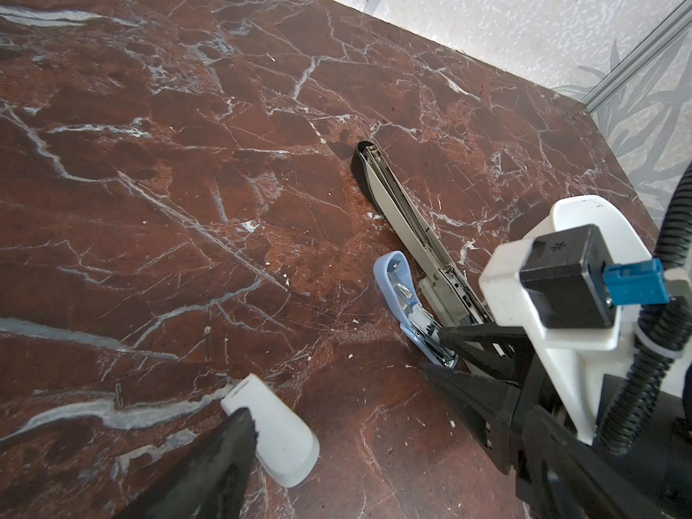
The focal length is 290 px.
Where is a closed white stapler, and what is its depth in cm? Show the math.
Position in the image: (276, 432)
Endpoints: (234, 387), (309, 474)
Span in pixels = sqrt((309 - 234)^2 + (474 - 387)^2) = 115 px
True span: about 6.0 cm
Distance = focal length * true span / span in pixels = 290 * 6.0 / 115 = 15.1 cm
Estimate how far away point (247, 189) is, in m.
0.243
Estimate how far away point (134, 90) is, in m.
0.237
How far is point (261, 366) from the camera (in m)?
0.195
